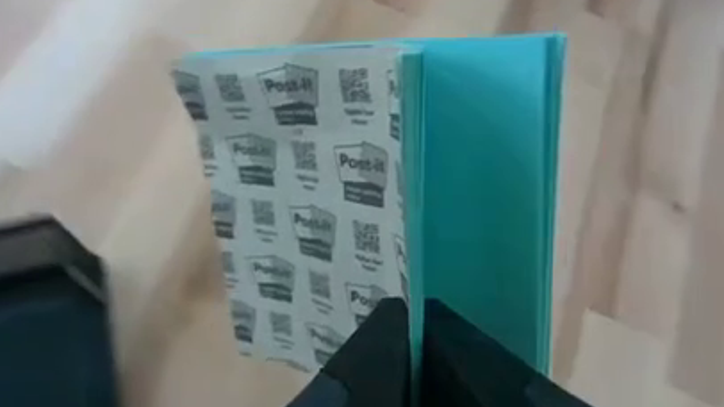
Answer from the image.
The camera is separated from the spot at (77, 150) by 29.7 centimetres.
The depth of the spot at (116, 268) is 27.4 centimetres.
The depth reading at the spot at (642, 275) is 31.0 centimetres.
